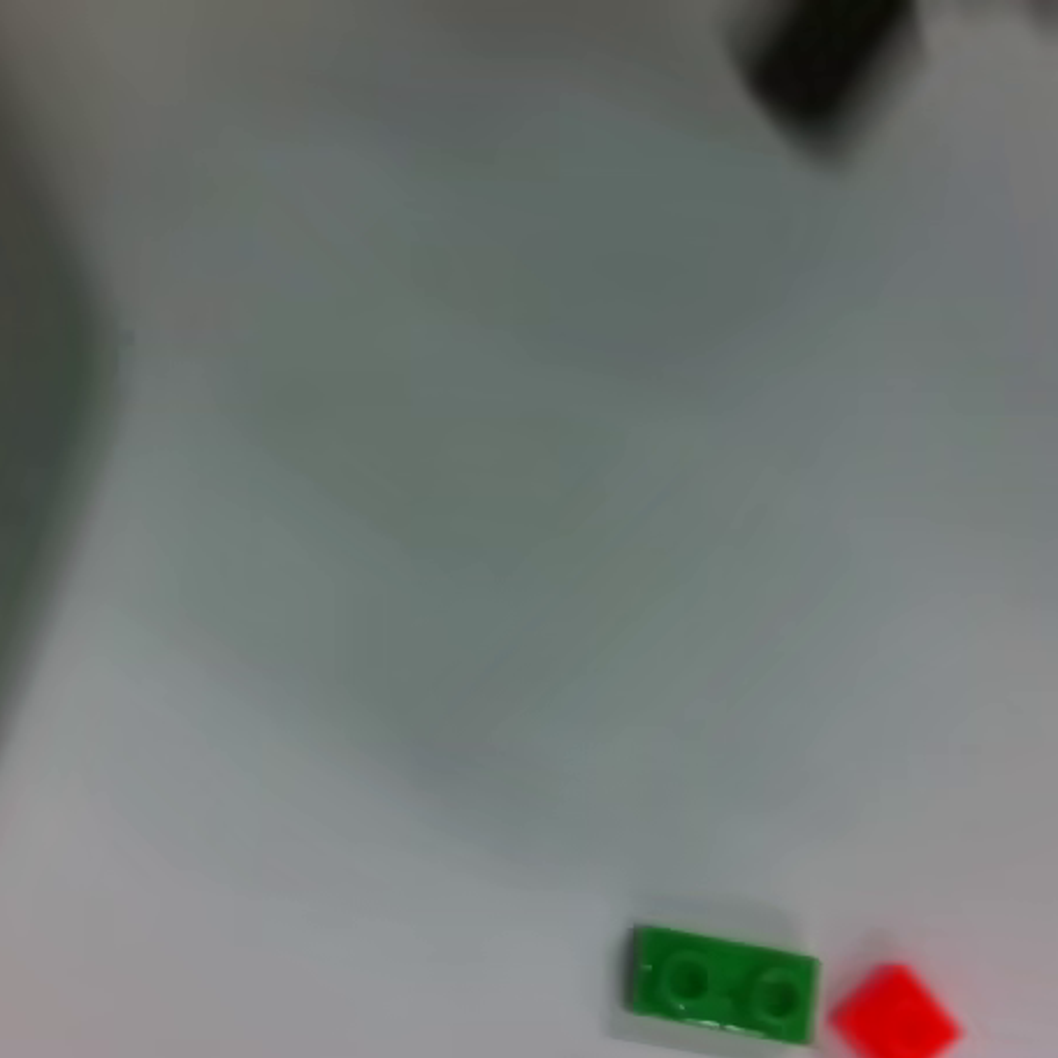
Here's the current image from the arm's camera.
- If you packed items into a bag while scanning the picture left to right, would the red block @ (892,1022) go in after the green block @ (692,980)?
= yes
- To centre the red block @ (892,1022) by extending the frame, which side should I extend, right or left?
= right
